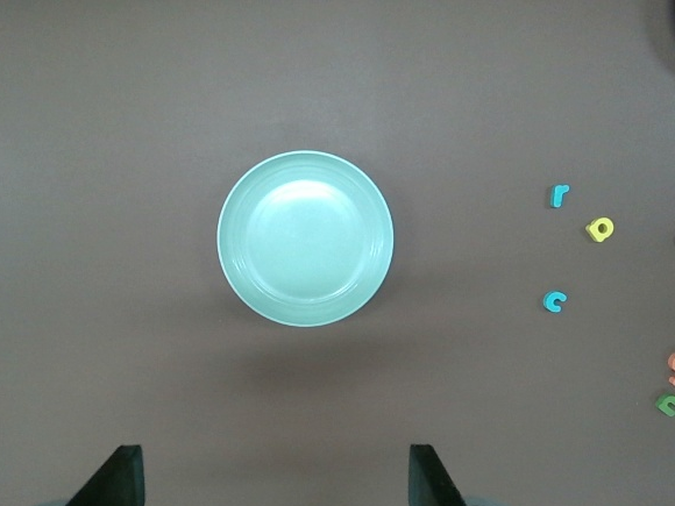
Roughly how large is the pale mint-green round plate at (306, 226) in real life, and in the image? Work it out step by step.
Real size ≈ 19.6 cm
Edges: (305, 151), (305, 326)
Size in pixels = 326 − 151 = 175 px
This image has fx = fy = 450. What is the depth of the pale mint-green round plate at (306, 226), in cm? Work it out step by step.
Distance = focal length × real size / size in pixels = 450 × 19.6 / 175 = 50.4 cm
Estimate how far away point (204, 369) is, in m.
0.56
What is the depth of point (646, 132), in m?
0.50
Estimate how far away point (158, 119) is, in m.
0.51
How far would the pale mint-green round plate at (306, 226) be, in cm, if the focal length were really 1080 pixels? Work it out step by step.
Distance = focal length × real size / size in pixels = 1080 × 19.6 / 175 = 121.0 cm
